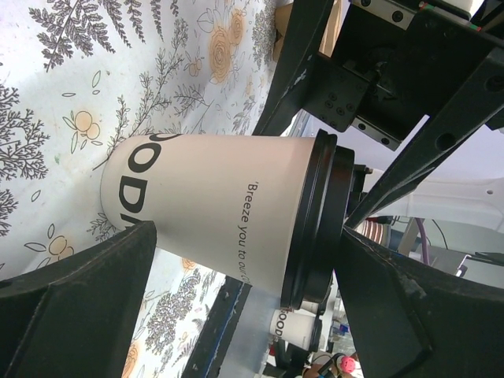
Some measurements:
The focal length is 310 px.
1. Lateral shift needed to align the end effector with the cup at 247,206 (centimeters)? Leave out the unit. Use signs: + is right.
+0.2
